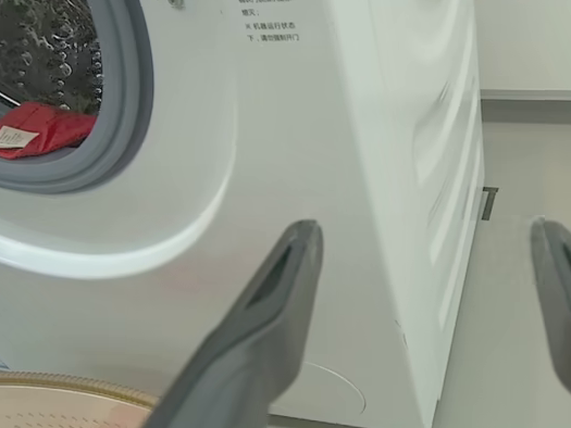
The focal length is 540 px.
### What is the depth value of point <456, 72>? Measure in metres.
~0.547 m

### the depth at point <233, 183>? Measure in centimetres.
~35.7 cm

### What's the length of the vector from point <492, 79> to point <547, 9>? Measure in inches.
~5.7 in

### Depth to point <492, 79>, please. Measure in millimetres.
~867 mm

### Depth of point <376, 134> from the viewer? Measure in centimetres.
~32.5 cm

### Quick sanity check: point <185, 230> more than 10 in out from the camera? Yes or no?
Yes

